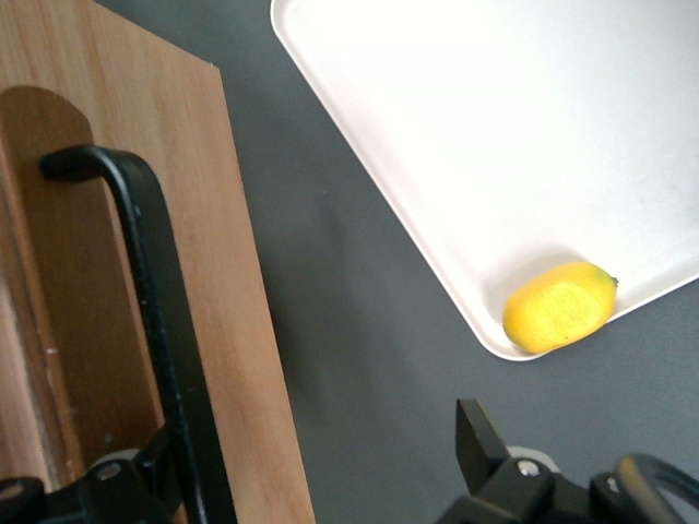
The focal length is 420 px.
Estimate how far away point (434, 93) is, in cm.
33.8
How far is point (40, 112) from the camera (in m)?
0.132
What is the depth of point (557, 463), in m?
0.349
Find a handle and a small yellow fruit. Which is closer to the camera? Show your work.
Handle: at (134, 186), depth ≈ 11.3 cm
Small yellow fruit: at (566, 302), depth ≈ 28.8 cm
Depths: 11.3 < 28.8
Closer: handle
